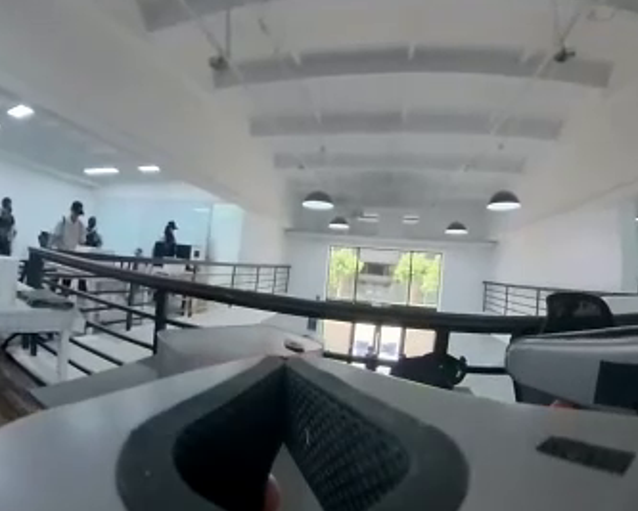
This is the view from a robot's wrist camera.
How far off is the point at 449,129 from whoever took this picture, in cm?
438.5 centimetres
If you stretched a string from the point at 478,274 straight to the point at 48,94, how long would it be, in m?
8.452 metres
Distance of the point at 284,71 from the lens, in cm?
331.7 centimetres
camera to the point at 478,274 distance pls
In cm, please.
701.2 centimetres
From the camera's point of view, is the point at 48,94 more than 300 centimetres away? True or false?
false
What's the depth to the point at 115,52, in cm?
197.1 centimetres
